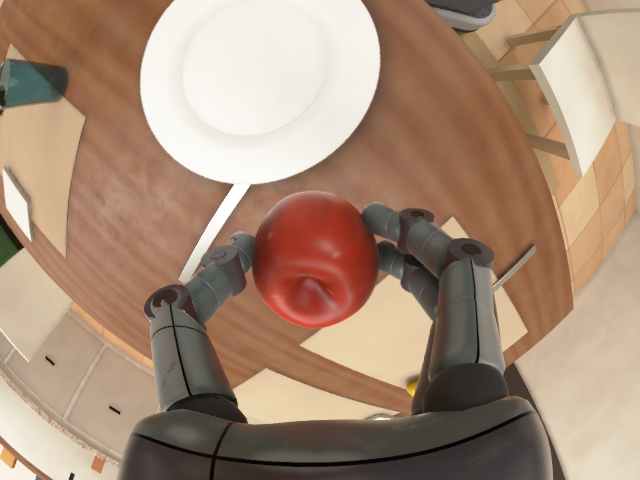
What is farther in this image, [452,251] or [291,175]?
[291,175]

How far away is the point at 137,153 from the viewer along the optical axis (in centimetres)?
23.9

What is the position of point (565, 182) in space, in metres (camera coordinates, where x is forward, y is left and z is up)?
(0.952, -1.548, 0.363)

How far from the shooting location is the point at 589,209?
1.025 metres

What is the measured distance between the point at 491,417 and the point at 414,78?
28.1 cm

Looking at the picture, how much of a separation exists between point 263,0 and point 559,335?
2928mm

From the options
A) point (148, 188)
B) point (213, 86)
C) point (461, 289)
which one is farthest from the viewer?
point (148, 188)

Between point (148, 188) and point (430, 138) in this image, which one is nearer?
point (430, 138)

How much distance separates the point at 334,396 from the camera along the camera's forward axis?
50.0 centimetres

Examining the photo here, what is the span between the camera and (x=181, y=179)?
260 millimetres

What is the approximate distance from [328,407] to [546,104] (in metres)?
1.636

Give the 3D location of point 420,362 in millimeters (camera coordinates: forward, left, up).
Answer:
(437, -210, -256)

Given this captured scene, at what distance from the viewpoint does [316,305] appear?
4.57 inches

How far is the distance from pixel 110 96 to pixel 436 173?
1.418ft

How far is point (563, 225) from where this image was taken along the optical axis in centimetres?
109.5

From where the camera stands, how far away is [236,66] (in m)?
0.197

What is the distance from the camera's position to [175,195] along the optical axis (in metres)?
0.270

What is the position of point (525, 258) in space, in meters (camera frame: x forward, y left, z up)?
(0.309, -0.346, -0.031)

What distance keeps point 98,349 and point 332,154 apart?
2.792m

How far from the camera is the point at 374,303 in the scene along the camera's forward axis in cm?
34.8

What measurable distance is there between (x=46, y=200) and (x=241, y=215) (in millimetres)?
439

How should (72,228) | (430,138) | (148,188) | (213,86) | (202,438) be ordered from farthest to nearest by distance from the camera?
(72,228)
(148,188)
(430,138)
(213,86)
(202,438)

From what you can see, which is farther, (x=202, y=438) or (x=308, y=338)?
(x=308, y=338)
